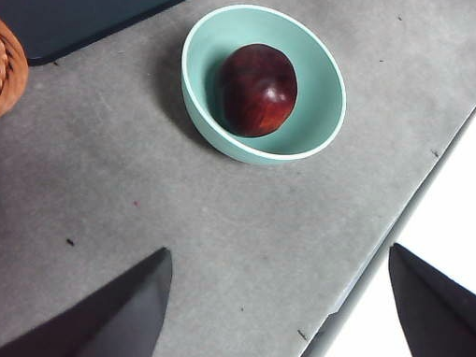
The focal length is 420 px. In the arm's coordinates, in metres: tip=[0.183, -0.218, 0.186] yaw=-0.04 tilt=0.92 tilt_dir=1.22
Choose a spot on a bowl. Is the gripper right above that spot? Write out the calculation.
Bowl: pixel (230, 28)
Going straight down, the gripper lands at: (182, 327)
Error right in the image ≈ 0.004 m
Error up in the image ≈ 0.202 m
Image right, in the arm's axes = (cos(yaw), sin(yaw)) = (cos(-0.04), sin(-0.04)) = (0.999, -0.040)
Image up, in the arm's axes = (-sin(yaw), cos(yaw)) = (0.040, 0.999)
Move = error right * image right + error up * image up = 0.004 * (0.999, -0.040) + 0.202 * (0.040, 0.999) = (0.012, 0.202) m
Goal = tip + move = (0.183, -0.218) + (0.012, 0.202) = (0.195, -0.016) m
Length of the move = sqrt(0.012^2 + 0.202^2) = 0.202 m
Lined up (within 0.02 m)? 0.202 >= 0.02, so no
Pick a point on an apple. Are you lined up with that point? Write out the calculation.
Apple: pixel (257, 85)
Going straight down, the gripper lands at: (182, 327)
Error right in the image ≈ 0.021 m
Error up in the image ≈ 0.142 m
Image right, in the arm's axes = (cos(yaw), sin(yaw)) = (cos(-0.04), sin(-0.04)) = (0.999, -0.040)
Image up, in the arm's axes = (-sin(yaw), cos(yaw)) = (0.040, 0.999)
Move = error right * image right + error up * image up = 0.021 * (0.999, -0.040) + 0.142 * (0.040, 0.999) = (0.027, 0.141) m
Goal = tip + move = (0.183, -0.218) + (0.027, 0.141) = (0.210, -0.077) m
Length of the move = sqrt(0.027^2 + 0.141^2) = 0.144 m
Lined up (within 0.02 m)? 0.144 >= 0.02, so no
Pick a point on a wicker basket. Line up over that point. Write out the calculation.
Wicker basket: pixel (1, 68)
Going straight down, the gripper lands at: (182, 327)
Error right in the image ≈ -0.113 m
Error up in the image ≈ 0.106 m
Image right, in the arm's axes = (cos(yaw), sin(yaw)) = (cos(-0.04), sin(-0.04)) = (0.999, -0.040)
Image up, in the arm's axes = (-sin(yaw), cos(yaw)) = (0.040, 0.999)
Move = error right * image right + error up * image up = -0.113 * (0.999, -0.040) + 0.106 * (0.040, 0.999) = (-0.109, 0.110) m
Goal = tip + move = (0.183, -0.218) + (-0.109, 0.110) = (0.074, -0.108) m
Length of the move = sqrt((-0.109)^2 + 0.110^2) = 0.155 m
Lined up before the move (within 0.02 m)? 0.155 >= 0.02, so no
